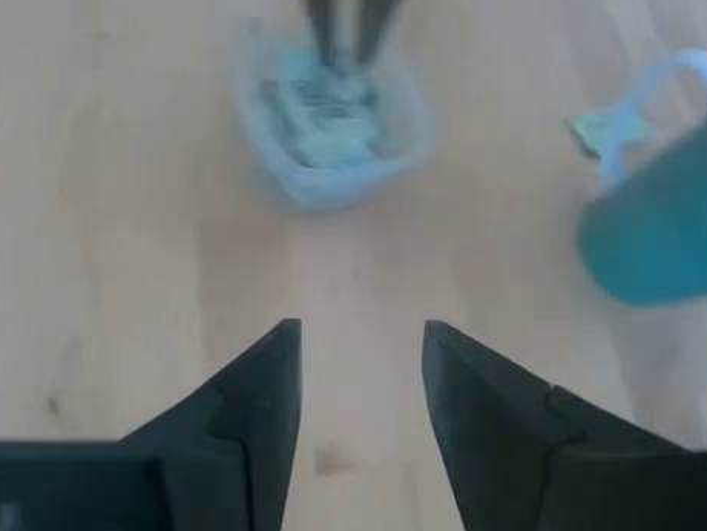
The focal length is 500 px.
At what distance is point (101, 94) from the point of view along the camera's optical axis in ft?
0.823

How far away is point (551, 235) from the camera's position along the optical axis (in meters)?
0.316

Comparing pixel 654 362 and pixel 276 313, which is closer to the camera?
pixel 276 313

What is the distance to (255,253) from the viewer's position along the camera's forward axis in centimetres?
24.9

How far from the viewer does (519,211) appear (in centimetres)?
31.4

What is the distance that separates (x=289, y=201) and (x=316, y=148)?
0.051 metres

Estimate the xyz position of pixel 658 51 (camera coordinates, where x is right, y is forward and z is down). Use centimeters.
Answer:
(24.3, 41.6, -17.1)

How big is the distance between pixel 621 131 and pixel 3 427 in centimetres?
34.5

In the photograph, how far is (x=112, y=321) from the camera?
216 millimetres

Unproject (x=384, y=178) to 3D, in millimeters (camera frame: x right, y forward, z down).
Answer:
(14, 233, -40)

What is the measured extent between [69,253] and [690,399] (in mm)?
352

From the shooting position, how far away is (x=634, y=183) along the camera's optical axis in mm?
284

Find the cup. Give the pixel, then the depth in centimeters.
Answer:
[693,203], 24.7 centimeters

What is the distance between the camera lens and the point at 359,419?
0.238 m

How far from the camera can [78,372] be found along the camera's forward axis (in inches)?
8.05

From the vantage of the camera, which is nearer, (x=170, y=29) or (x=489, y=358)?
(x=489, y=358)

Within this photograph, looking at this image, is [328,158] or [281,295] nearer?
[328,158]

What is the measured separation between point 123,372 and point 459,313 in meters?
0.173
